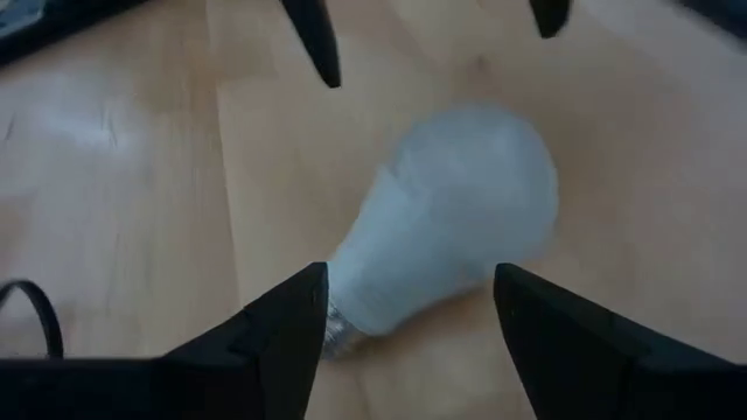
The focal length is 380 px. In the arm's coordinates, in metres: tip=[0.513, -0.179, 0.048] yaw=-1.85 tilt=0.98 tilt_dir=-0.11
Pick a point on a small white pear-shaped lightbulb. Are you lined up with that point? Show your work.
Small white pear-shaped lightbulb: pixel (460, 205)
Spot straight below the gripper: (417, 295)
Offset right in the image ≈ 0.017 m
Offset up in the image ≈ 0.020 m
Image right, in the arm's axes = (cos(yaw), sin(yaw)) = (cos(-1.85), sin(-1.85)) = (-0.276, -0.961)
Image up, in the arm's axes = (-sin(yaw), cos(yaw)) = (0.961, -0.276)
Move = offset right × image right + offset up × image up = 0.017 × (-0.276, -0.961) + 0.020 × (0.961, -0.276) = (0.015, -0.022) m
Goal = tip + move = (0.513, -0.179) + (0.015, -0.022) = (0.528, -0.201) m
Distance to move = √(0.015² + (-0.022)²) = 0.027 m
Lined up (within 0.02 m)? 0.027 ≥ 0.02, so no
